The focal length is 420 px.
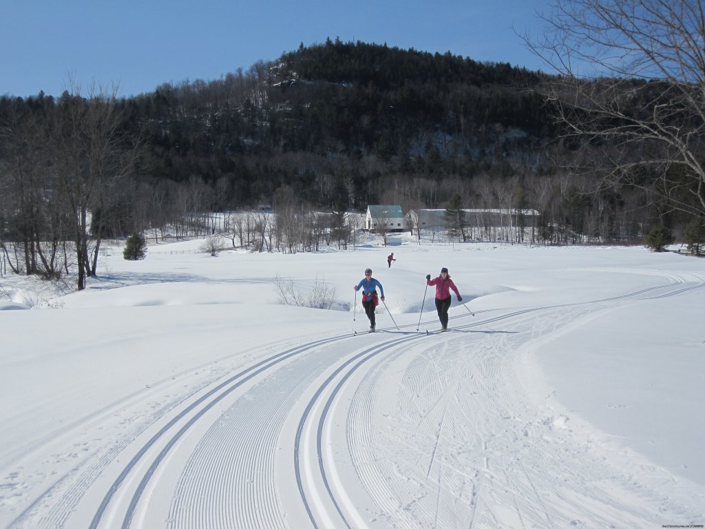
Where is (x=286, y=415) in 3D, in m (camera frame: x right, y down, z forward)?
(-0.84, 1.90, 5.37)

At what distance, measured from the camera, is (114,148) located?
25.5m

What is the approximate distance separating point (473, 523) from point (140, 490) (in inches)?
108

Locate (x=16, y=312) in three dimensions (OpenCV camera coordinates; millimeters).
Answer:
(-9689, 1381, 12258)

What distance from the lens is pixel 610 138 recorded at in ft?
22.8

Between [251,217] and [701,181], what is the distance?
73112 millimetres

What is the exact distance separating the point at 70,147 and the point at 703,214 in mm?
27920

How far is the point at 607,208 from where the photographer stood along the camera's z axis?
7381cm

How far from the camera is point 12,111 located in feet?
85.2

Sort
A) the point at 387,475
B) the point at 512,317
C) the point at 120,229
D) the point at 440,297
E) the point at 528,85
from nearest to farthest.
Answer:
1. the point at 387,475
2. the point at 528,85
3. the point at 440,297
4. the point at 512,317
5. the point at 120,229

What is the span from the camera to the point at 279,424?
5051 millimetres

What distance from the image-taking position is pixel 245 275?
95.8 ft

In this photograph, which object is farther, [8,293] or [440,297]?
[8,293]

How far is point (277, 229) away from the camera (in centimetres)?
6575

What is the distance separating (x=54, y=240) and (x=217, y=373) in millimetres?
24435

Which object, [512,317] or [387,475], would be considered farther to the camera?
[512,317]

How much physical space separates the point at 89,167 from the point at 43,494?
25289mm

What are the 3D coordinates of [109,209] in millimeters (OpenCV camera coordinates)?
(-14661, -3297, 25578)

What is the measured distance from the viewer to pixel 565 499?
337 centimetres

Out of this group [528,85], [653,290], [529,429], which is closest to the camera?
[529,429]

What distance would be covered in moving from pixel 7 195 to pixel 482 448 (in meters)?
30.4

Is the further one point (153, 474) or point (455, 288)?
point (455, 288)

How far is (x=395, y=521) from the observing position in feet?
10.3
